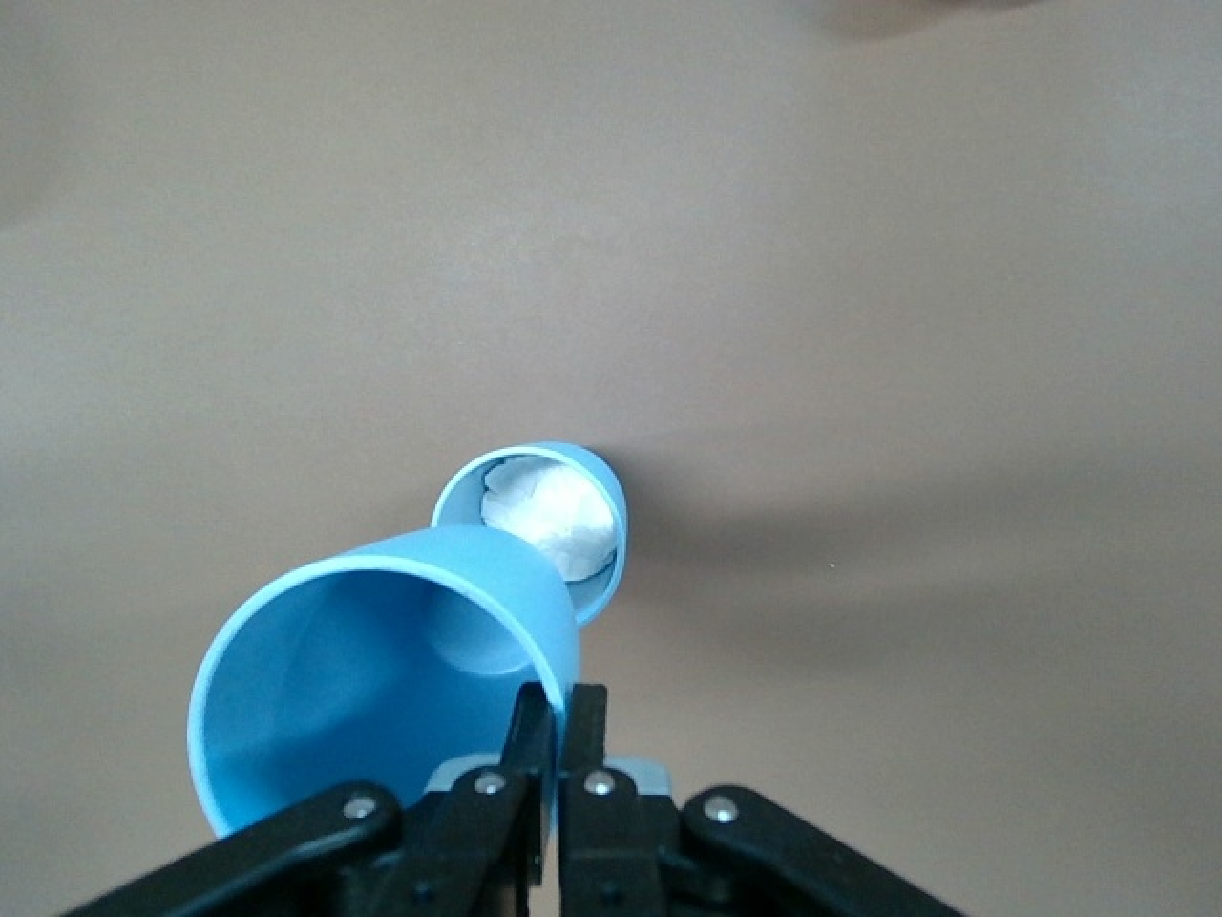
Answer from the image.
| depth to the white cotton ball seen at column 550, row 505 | 0.35 m |
